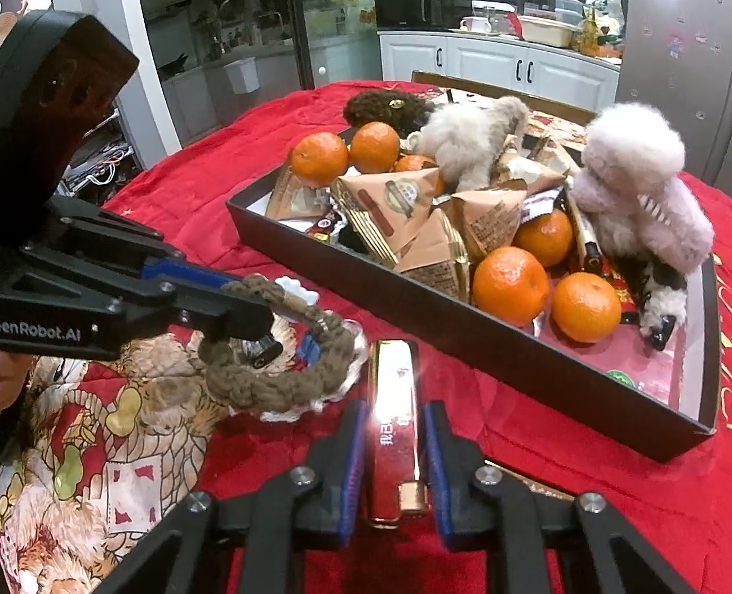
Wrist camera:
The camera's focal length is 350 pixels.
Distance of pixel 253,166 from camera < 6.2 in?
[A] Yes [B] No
B
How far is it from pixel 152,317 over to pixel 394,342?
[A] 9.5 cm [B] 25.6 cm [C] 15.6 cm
A
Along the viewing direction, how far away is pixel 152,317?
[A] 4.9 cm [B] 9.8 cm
B
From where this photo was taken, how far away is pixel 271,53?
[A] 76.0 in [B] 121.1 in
A
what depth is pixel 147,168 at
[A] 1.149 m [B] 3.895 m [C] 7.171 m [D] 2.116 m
A
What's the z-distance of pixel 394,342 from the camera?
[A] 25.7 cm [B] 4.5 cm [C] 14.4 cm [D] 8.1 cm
C
